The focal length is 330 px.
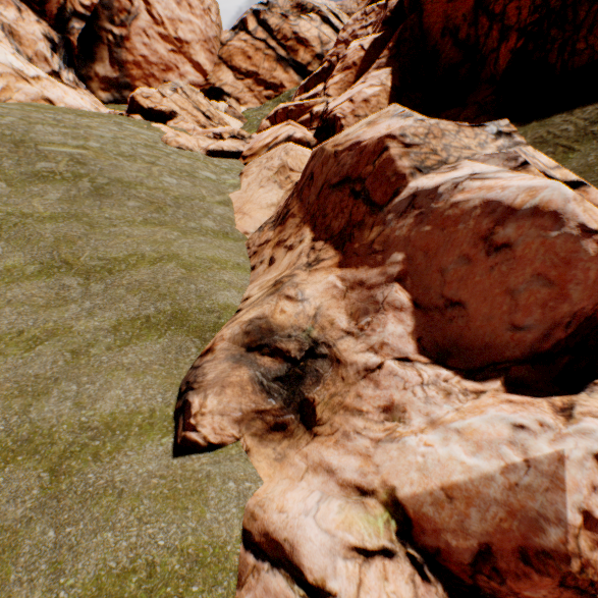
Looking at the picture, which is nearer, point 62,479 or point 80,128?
point 62,479

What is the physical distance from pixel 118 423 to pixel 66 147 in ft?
51.4

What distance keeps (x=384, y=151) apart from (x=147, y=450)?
9.45m

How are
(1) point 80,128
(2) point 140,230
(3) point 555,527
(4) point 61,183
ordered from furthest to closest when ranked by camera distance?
(1) point 80,128, (4) point 61,183, (2) point 140,230, (3) point 555,527

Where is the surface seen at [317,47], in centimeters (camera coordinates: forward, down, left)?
(4227, -3238, -239)

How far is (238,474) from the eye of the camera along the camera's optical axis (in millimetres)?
6719

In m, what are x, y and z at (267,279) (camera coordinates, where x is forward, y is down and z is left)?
(10.83, -0.64, 1.04)

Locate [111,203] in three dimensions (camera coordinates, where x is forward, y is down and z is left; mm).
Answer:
(14123, -4118, 8042)

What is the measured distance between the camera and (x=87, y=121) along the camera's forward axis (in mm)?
20720

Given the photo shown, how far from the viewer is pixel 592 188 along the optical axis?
761 centimetres

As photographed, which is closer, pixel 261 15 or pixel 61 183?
pixel 61 183

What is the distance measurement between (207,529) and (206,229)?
11750 millimetres

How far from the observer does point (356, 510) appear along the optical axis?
17.3 ft

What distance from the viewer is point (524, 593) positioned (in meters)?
4.31

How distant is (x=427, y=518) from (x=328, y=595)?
183 cm

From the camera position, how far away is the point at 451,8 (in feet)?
71.3

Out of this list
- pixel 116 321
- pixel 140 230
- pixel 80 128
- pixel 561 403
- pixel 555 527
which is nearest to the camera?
pixel 555 527

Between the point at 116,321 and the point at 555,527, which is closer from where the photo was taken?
the point at 555,527

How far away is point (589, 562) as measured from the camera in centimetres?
397

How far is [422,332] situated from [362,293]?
1.79 meters

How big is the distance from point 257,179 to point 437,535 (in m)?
17.4

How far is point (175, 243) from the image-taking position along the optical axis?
12.7 metres

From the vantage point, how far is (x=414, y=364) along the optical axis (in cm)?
667
